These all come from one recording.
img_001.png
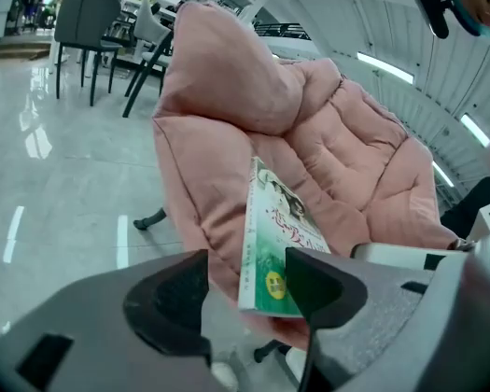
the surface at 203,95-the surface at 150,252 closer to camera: surface at 203,95
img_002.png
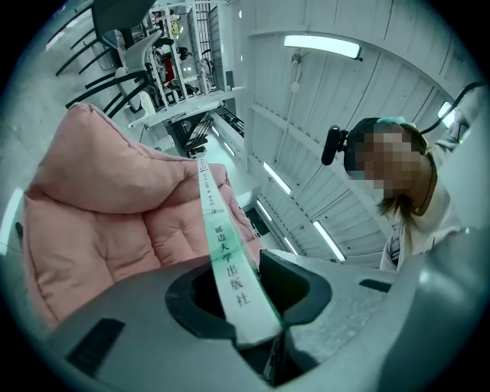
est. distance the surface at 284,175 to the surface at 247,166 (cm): 129
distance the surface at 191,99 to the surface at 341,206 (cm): 390
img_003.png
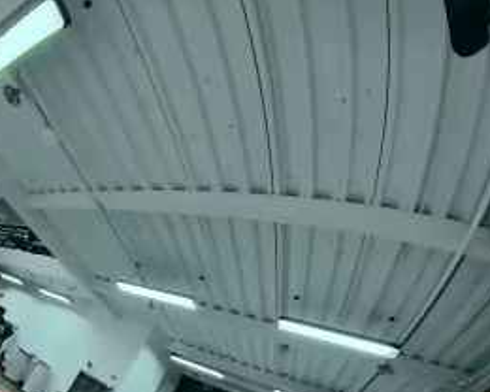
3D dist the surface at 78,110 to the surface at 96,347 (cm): 419
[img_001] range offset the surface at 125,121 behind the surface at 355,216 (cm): 40
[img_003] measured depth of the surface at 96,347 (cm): 418
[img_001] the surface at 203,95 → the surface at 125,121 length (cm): 102
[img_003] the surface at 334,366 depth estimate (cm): 389
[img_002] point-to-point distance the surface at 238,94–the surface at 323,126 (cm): 215
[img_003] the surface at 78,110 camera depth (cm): 236
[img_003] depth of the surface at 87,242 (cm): 380
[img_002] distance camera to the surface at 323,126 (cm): 140
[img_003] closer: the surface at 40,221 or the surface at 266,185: surface at 266,185
